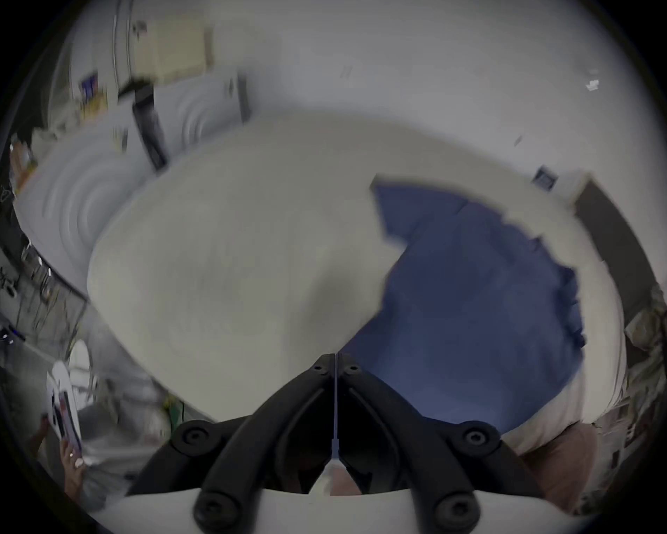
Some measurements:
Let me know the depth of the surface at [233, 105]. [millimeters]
780 millimeters.
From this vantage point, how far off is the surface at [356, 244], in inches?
11.8 inches.
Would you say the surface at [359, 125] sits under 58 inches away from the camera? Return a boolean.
True
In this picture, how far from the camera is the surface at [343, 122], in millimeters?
712 millimeters.
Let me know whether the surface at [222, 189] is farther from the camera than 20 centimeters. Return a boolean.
True
